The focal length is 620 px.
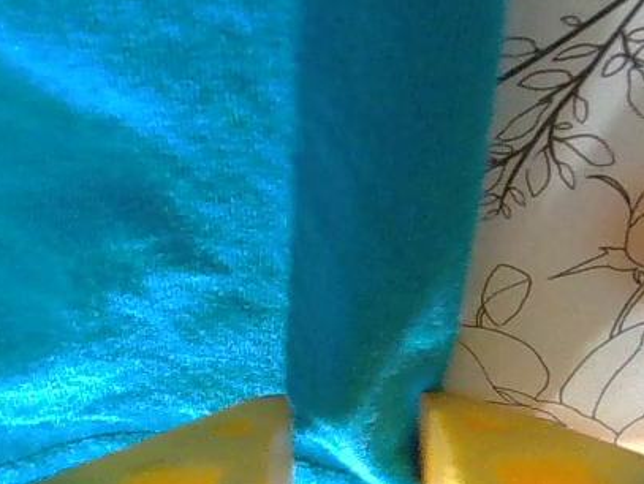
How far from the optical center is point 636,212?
6.7cm

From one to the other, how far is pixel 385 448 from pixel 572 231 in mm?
46

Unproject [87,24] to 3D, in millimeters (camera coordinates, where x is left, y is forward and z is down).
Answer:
(24, 62, -22)

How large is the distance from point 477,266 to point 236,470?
3.7 cm

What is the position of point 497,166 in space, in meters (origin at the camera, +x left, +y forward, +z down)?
(-0.019, 0.067, -0.008)

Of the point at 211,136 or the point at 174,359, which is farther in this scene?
the point at 174,359

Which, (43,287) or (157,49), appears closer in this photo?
(157,49)

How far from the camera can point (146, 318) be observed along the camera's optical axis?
3.51 inches

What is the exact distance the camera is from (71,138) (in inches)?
2.86

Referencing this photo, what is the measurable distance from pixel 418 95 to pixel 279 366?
0.05 metres

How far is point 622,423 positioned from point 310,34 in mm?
70

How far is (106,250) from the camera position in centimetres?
8.2

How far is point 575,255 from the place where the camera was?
0.07 meters

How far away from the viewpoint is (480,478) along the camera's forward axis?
0.224ft

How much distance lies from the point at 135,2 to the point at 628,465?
0.07 meters

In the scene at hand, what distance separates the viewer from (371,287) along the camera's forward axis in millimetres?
77

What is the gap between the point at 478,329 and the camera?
0.272 feet

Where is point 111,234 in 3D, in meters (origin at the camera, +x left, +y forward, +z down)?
(0.027, 0.081, -0.001)

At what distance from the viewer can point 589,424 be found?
90 mm

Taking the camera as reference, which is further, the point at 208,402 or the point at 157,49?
the point at 208,402

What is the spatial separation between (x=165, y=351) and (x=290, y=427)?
21mm
